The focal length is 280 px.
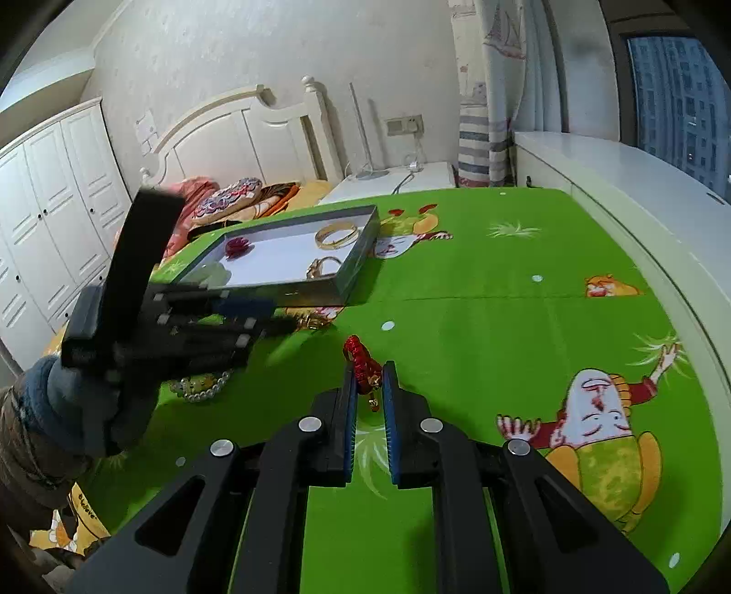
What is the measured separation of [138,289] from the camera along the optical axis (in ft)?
0.365

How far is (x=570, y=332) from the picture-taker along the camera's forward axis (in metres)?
0.172

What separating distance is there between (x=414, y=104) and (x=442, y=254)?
3.708 ft

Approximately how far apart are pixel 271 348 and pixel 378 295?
109mm

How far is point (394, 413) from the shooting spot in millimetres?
85

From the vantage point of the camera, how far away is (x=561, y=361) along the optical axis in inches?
6.21

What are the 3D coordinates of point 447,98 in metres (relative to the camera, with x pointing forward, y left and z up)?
(0.974, -0.357, 0.906)

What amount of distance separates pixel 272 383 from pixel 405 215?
0.953ft

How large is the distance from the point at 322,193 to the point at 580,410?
124.3 centimetres

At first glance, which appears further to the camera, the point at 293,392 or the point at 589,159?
the point at 589,159

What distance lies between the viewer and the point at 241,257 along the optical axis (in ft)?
1.353

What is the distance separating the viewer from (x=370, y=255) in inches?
12.63

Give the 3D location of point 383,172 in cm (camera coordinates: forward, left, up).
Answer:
(115.4, -6.9, 57.3)

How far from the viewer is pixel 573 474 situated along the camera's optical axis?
101 millimetres

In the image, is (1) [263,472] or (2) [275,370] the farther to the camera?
(2) [275,370]

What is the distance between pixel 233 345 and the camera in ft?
0.530

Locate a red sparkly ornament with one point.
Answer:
[363,363]

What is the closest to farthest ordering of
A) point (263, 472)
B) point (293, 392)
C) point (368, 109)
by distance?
point (263, 472)
point (293, 392)
point (368, 109)

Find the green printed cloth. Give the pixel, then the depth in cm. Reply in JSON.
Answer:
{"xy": [502, 297], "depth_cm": 21.9}
